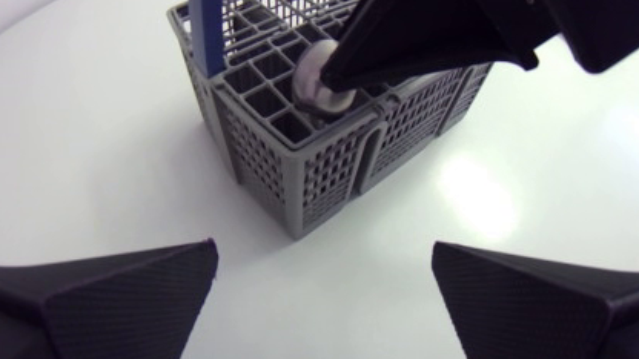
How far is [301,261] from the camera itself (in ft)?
0.796

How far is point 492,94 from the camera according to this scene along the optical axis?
0.340 meters

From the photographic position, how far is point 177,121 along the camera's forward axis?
29.6 centimetres

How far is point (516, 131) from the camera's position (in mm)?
317

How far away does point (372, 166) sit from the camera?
230 millimetres

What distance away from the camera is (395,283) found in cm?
23.8

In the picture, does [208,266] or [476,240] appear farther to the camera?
[476,240]

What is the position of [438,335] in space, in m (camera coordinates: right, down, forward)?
(0.083, 0.111, 0.219)

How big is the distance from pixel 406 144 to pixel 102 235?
24.9cm

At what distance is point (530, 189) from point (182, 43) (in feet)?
1.015

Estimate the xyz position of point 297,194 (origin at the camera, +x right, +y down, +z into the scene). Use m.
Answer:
(-0.011, 0.008, 0.180)

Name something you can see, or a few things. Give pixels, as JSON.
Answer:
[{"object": "basket", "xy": [355, 143]}]

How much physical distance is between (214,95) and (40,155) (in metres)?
0.247

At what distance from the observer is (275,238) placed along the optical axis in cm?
25.0

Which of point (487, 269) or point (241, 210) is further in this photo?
point (241, 210)

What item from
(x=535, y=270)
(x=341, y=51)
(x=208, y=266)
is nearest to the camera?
(x=535, y=270)

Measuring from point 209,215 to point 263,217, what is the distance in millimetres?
42

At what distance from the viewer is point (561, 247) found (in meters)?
0.254
